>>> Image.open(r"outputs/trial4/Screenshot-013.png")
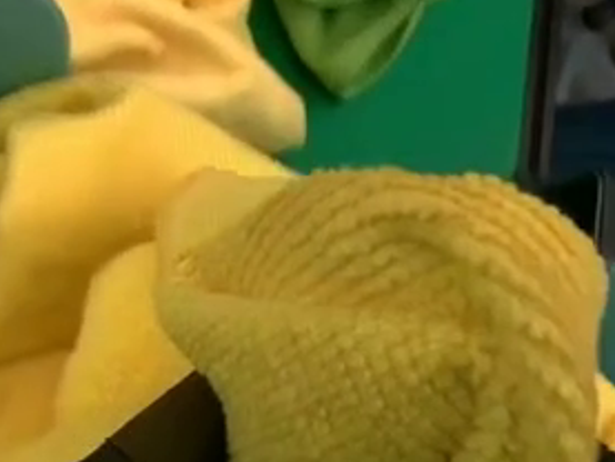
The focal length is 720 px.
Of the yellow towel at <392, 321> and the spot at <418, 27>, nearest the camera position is the yellow towel at <392, 321>.
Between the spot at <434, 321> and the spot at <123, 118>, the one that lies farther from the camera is the spot at <123, 118>.
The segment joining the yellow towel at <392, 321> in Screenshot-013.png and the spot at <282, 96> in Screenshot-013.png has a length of 18.3 cm.
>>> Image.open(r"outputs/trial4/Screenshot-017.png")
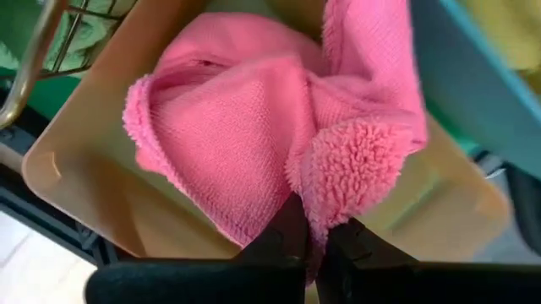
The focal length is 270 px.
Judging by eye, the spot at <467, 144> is 22.5 cm from the camera.
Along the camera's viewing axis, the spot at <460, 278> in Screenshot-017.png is 3.4 cm out.
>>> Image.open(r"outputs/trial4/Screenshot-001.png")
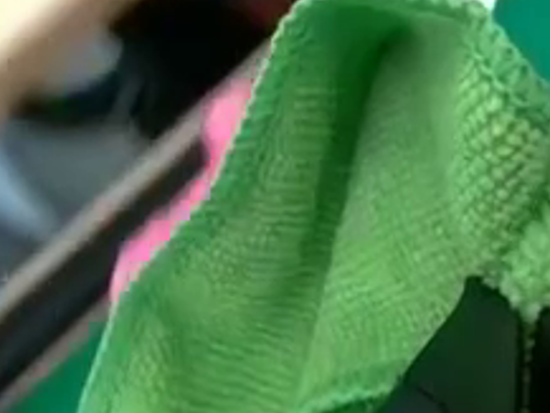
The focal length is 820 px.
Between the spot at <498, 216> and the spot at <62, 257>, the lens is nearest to the spot at <498, 216>.
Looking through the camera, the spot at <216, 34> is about 39.7 cm away.
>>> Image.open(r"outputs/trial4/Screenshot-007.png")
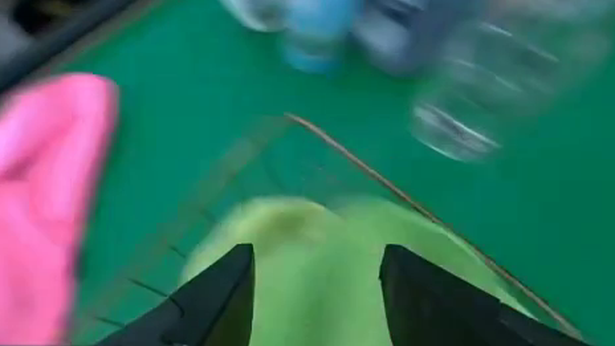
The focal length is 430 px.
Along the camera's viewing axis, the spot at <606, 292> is 37.9 cm out.
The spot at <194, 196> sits 37.5 cm from the camera.
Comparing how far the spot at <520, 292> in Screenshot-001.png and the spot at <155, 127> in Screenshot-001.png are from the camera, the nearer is the spot at <520, 292> in Screenshot-001.png.
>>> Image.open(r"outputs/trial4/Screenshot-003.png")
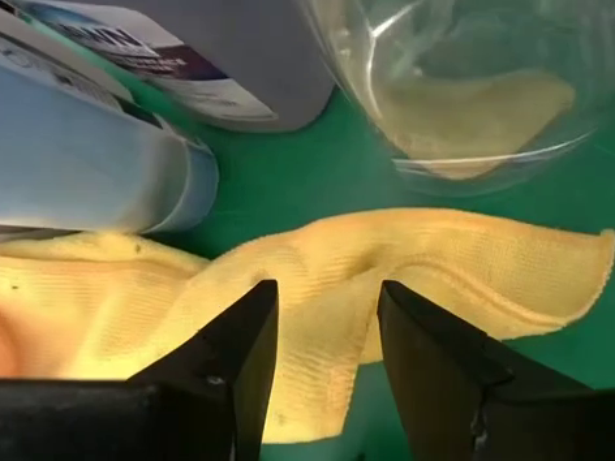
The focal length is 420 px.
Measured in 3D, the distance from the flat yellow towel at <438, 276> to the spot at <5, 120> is 14.4 cm.
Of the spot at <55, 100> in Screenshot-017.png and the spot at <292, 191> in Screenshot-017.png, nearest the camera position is the spot at <292, 191> in Screenshot-017.png.
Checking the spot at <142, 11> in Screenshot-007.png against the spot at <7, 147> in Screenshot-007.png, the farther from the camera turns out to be the spot at <142, 11> in Screenshot-007.png.
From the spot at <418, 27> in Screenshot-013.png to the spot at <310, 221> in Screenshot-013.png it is 28.9 cm.
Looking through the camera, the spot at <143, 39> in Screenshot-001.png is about 40.4 cm away.
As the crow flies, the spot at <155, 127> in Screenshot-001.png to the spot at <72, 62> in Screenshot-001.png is 5.3 cm.
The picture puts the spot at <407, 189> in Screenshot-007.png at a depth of 39.3 cm.
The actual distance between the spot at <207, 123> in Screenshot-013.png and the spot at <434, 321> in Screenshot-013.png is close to 12.0 cm.
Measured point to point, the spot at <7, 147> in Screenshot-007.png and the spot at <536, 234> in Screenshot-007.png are 46.6 cm apart.
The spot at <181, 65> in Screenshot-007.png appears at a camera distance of 41.7 cm.
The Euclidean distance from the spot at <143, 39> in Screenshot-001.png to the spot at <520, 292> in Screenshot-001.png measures 33.6 cm.
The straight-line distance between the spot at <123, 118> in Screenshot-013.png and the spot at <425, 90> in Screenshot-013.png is 20.2 cm.
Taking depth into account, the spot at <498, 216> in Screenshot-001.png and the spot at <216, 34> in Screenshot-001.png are 31.6 cm apart.
